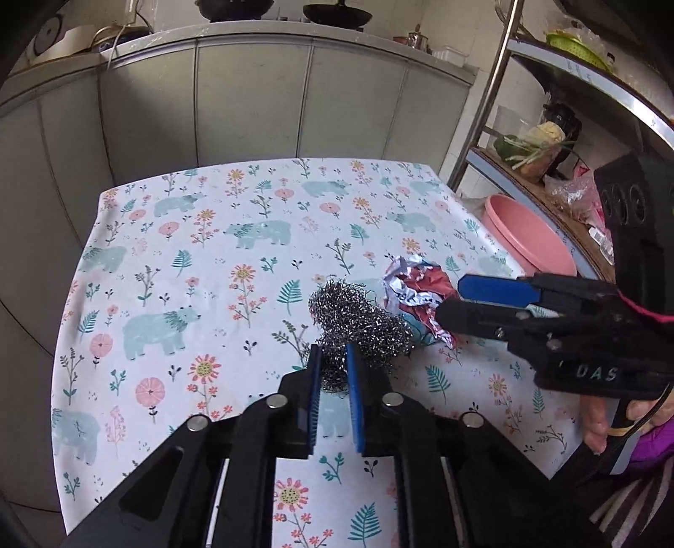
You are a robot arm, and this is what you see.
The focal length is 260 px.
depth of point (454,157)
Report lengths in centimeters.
109.0 cm.
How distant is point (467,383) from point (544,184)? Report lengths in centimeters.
Roughly 68.9 cm.
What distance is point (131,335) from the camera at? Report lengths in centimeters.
It's 14.5 cm away.
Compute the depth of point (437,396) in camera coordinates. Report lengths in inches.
6.3 in from the camera.
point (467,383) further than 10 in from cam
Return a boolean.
False
